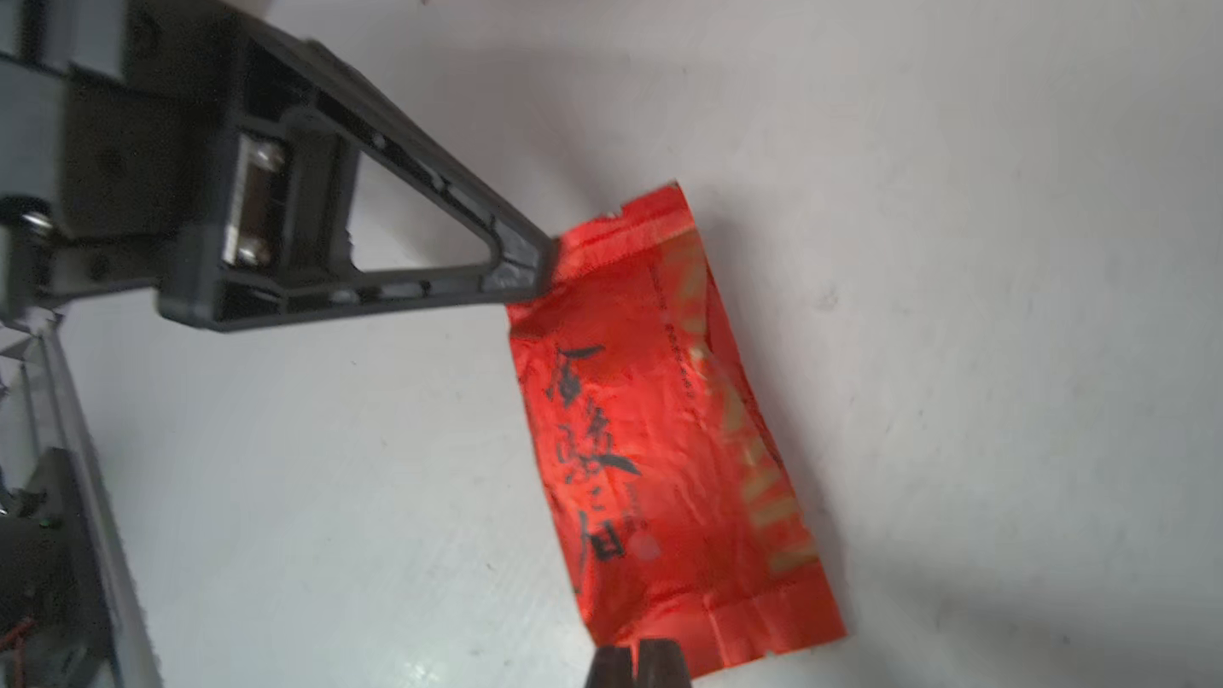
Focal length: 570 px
1. Does the red pouch measure less than 3 centimeters from side to side?
no
